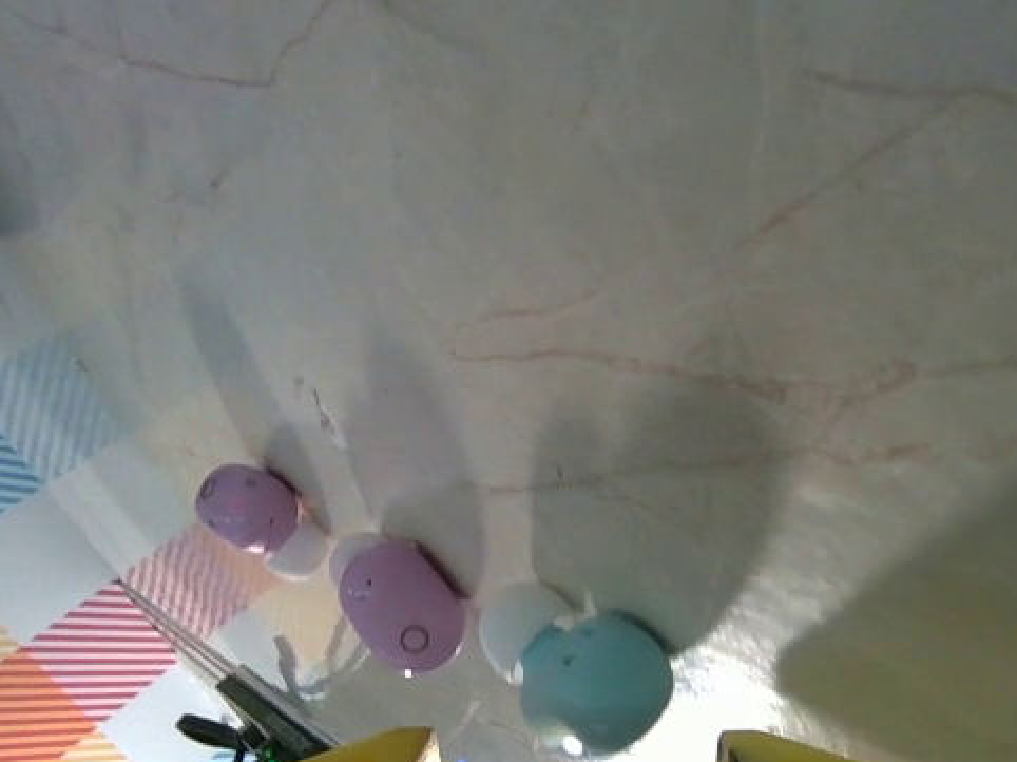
Which of the two, the teal earbud at (596, 678) or the lilac earbud at (401, 602), is further from the camera?
My answer is the lilac earbud.
